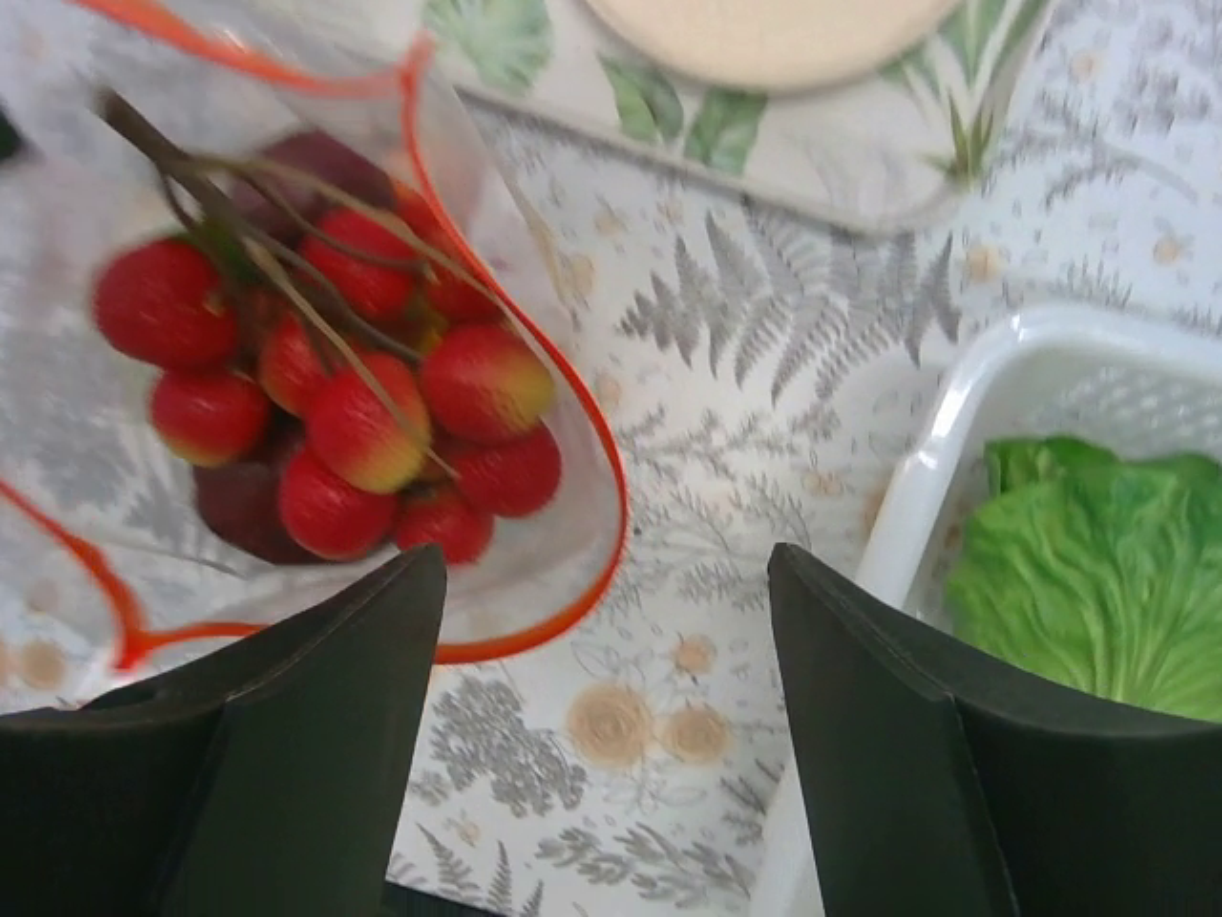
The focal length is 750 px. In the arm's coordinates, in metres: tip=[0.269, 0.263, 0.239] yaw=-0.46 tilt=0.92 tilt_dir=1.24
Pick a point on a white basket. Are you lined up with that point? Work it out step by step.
White basket: at (1121, 383)
Going straight down, the gripper lands at: (685, 522)
Error right in the image ≈ 0.150 m
Error up in the image ≈ 0.050 m
Image right, in the arm's axes = (cos(yaw), sin(yaw)) = (cos(-0.46), sin(-0.46)) = (0.896, -0.444)
Image up, in the arm's axes = (-sin(yaw), cos(yaw)) = (0.444, 0.896)
Move = error right × image right + error up × image up = 0.150 × (0.896, -0.444) + 0.050 × (0.444, 0.896) = (0.157, -0.022) m
Goal = tip + move = (0.269, 0.263) + (0.157, -0.022) = (0.426, 0.241) m
Distance to move = √(0.157² + (-0.022)²) = 0.159 m
Lined up (within 0.02 m)? 0.159 ≥ 0.02, so no
